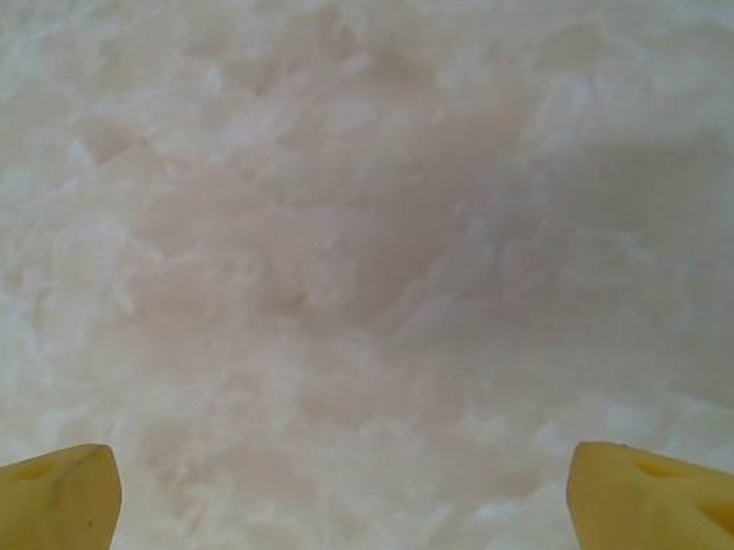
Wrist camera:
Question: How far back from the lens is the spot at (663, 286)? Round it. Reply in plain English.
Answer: Seen from the camera, the spot at (663, 286) lies at a depth of 22 cm.

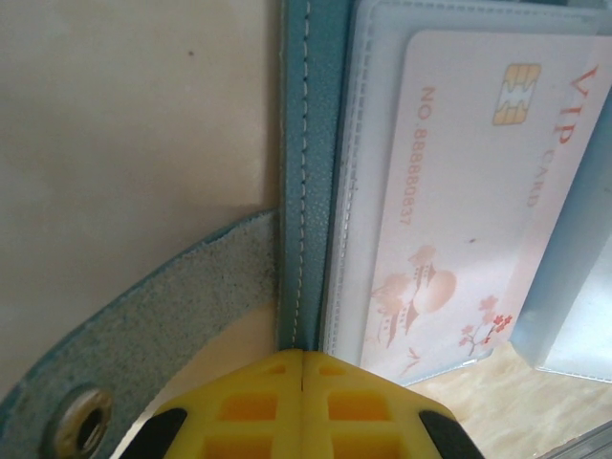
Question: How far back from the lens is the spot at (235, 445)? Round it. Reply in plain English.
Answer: Seen from the camera, the spot at (235, 445) lies at a depth of 6 cm.

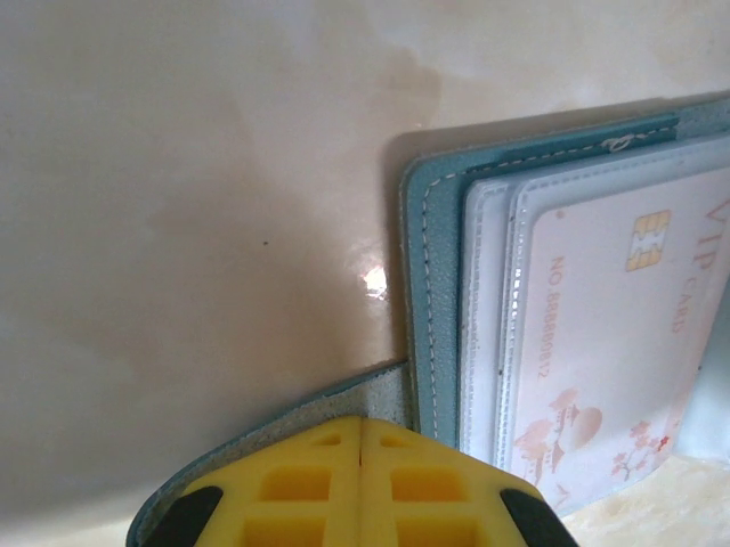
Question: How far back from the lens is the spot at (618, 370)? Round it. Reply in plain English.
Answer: Seen from the camera, the spot at (618, 370) lies at a depth of 10 cm.

